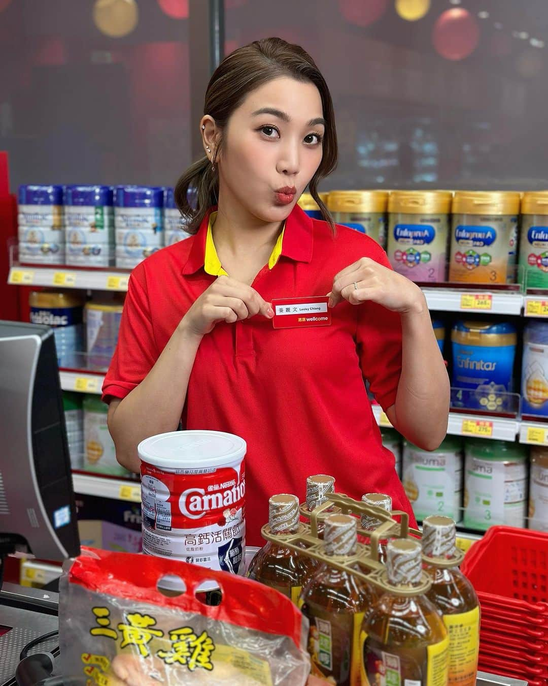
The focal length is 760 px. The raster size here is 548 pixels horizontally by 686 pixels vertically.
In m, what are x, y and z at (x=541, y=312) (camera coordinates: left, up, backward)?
(-0.81, 0.09, -2.32)

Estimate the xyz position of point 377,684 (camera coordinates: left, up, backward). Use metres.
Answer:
(-0.10, -0.33, -0.73)

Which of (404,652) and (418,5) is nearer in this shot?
(404,652)

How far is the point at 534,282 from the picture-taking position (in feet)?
7.71

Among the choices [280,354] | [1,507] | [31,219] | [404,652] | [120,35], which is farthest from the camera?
[120,35]

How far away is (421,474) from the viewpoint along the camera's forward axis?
2.59 metres

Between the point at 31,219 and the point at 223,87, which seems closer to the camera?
the point at 223,87

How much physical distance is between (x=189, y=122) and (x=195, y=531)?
328cm

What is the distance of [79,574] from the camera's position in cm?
84

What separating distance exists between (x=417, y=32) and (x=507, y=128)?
1.94ft

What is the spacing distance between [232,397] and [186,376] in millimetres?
94

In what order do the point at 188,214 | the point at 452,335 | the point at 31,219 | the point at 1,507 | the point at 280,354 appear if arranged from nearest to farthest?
the point at 1,507 < the point at 280,354 < the point at 188,214 < the point at 452,335 < the point at 31,219

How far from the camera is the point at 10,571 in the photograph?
3.25m

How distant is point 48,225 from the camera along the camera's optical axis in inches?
119

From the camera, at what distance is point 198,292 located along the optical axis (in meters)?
1.42

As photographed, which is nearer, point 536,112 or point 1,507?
point 1,507

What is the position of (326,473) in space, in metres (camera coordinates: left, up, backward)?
(-0.09, -0.23, -1.36)

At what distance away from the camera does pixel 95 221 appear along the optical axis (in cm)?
292

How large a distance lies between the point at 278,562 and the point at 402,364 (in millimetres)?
545

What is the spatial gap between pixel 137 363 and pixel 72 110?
3141 millimetres

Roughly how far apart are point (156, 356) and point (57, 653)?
0.58 metres

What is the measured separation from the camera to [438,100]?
10.6 feet

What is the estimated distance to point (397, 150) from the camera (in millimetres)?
3346
